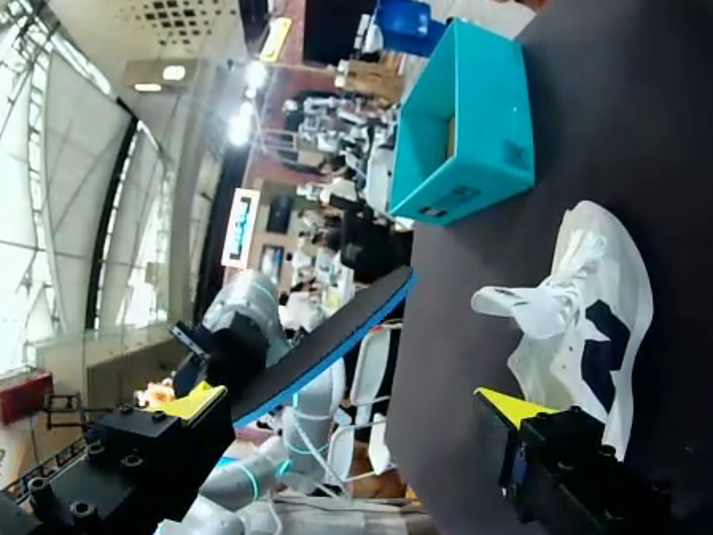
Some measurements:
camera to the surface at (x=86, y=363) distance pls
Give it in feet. 15 feet.
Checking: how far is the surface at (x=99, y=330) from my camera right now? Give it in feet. 17 feet.
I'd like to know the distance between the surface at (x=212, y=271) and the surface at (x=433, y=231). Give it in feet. 23 feet.
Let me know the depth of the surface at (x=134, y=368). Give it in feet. 19 feet.
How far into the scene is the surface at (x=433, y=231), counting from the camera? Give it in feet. 3 feet.
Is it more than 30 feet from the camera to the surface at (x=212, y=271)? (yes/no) No.
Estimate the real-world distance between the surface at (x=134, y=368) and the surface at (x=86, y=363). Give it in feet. 4 feet.
